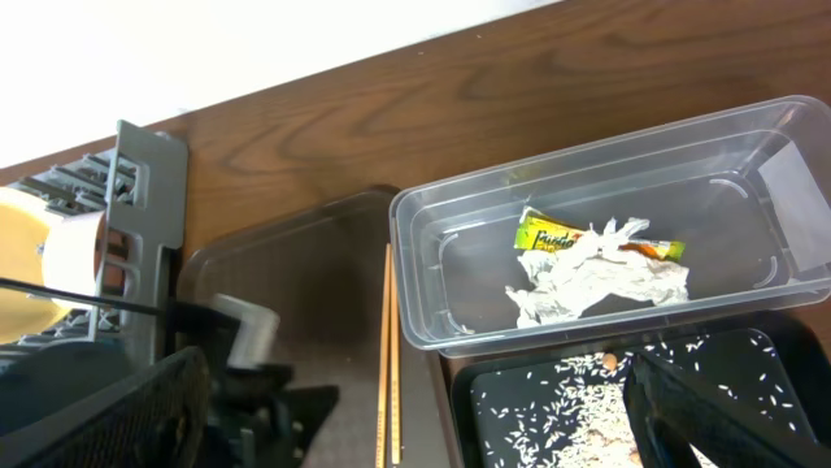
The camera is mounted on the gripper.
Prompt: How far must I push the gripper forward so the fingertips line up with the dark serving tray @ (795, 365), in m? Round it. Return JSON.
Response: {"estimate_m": 0.18}

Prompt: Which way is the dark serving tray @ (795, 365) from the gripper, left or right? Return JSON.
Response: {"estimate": "right"}

